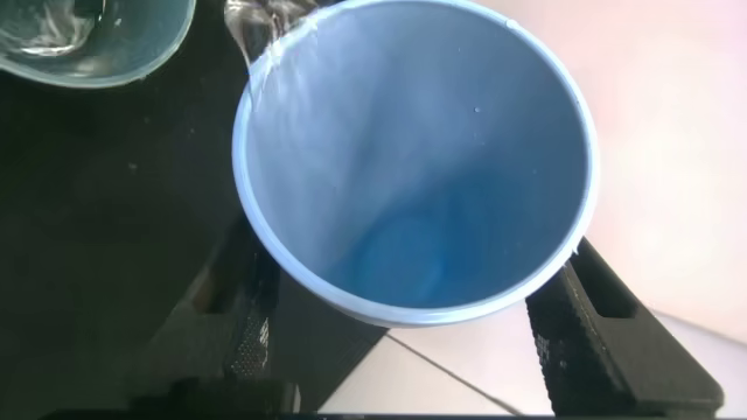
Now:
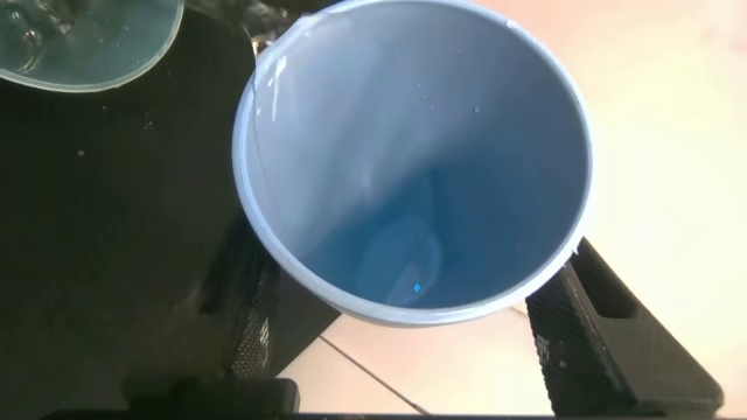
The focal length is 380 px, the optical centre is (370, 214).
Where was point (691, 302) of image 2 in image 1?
out of view
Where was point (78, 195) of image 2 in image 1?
[135, 208]
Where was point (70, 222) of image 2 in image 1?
[131, 235]
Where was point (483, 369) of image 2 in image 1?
hidden
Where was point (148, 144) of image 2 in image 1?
[194, 151]
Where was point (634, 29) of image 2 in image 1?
out of view
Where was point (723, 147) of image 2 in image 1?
out of view
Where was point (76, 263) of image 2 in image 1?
[142, 275]
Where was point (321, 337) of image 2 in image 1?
[388, 336]
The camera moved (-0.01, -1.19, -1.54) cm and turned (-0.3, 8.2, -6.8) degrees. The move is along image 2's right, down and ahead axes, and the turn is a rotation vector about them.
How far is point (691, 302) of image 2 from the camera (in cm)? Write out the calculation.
In image 1: out of view, so can't triangulate
Estimated depth ≈ 40.2 cm
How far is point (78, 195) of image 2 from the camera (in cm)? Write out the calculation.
In image 1: (135, 208)
Lens distortion: small
Without the rotation = (135, 208) rotated by (0.3, -8.2, 6.8) degrees = (55, 171)
Shift in y = 171 − 195 = -24 px
Pixels from centre = 171 − 214 = -43 px
Depth = (focal length × move down − pixels from centre × move ahead) / shift = (380 × (-1.19) − (-43) × (-1.54)) / (-24) = (-452.2 − 66.22) / (-24) = -518.42 / (-24) = 21.6 cm
